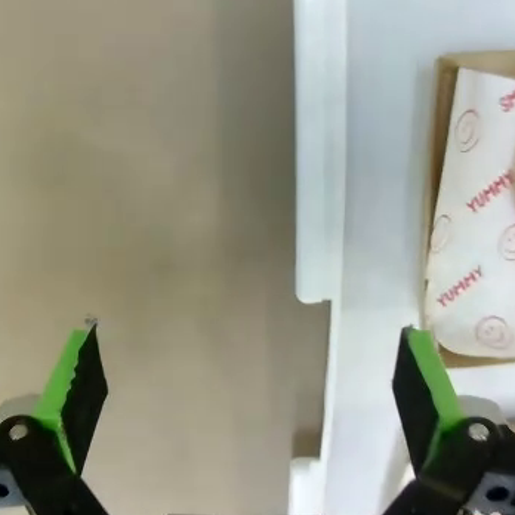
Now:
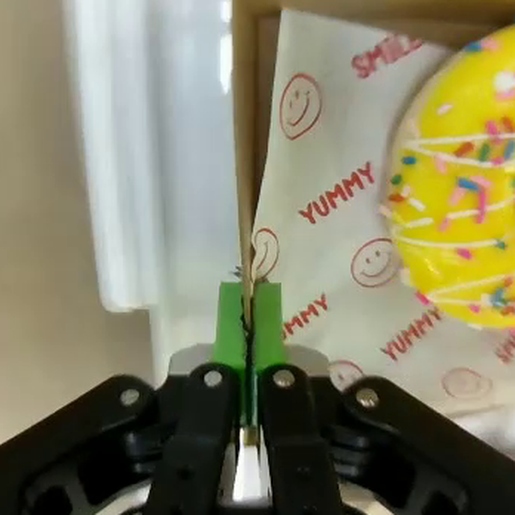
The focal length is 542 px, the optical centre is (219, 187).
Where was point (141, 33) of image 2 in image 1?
[345, 78]
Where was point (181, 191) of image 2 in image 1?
[362, 196]
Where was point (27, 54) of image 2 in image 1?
[233, 90]
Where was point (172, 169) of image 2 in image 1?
[357, 180]
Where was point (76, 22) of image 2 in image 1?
[304, 71]
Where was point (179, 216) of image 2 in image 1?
[360, 216]
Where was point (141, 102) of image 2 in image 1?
[344, 130]
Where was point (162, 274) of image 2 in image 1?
[345, 261]
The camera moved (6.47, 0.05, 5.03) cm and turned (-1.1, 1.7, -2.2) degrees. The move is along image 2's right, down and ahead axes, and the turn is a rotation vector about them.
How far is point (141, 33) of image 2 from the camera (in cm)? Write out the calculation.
Match in image 1: (345, 78)
Lens distortion: too large to triangulate
Depth ≈ 14.6 cm
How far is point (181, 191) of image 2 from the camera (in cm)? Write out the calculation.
Match in image 1: (362, 196)
Lens distortion: small
Without the rotation = (362, 196) rotated by (1.1, -1.7, 2.2) degrees = (345, 191)
Parallax in x = 345 - 181 = 164 px
Pixels from centre = 345 - 219 = 126 px
Depth = (focal length * move right - pixels from centre * move ahead) / parallax = (542 * 6.47 - 126 * 5.03) / 164 = (3506.74 - 633.78) / 164 = 2872.96 / 164 = 17.5 cm
